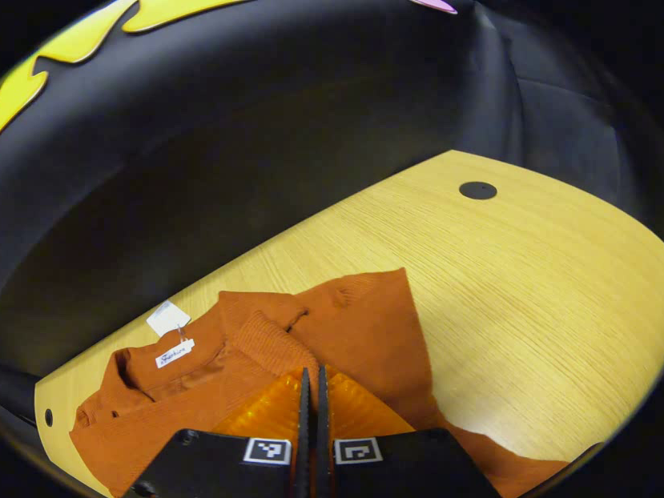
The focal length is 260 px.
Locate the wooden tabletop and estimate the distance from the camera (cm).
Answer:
(530, 295), 16.1 cm

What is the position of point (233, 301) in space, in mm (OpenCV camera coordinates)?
(-95, 56, 229)

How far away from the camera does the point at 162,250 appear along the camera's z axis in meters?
0.24

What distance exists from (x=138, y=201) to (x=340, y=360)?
0.25m

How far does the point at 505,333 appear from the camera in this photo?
0.14m

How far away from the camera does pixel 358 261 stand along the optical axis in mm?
254

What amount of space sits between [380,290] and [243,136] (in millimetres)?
209

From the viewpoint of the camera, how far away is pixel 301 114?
237mm

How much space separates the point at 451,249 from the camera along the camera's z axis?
233mm

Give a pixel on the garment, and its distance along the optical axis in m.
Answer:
(362,335), 0.175 m

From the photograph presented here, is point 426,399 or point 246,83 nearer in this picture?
point 426,399

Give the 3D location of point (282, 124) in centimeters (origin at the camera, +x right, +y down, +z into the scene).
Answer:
(-4.9, -14.8, 23.4)

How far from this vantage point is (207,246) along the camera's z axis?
0.27 m

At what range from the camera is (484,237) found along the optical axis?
0.763ft

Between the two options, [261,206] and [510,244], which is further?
[261,206]

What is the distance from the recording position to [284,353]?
15.9cm

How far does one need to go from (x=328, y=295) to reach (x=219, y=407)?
0.459ft

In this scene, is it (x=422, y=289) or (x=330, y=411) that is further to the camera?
(x=422, y=289)

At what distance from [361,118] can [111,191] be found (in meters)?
0.29
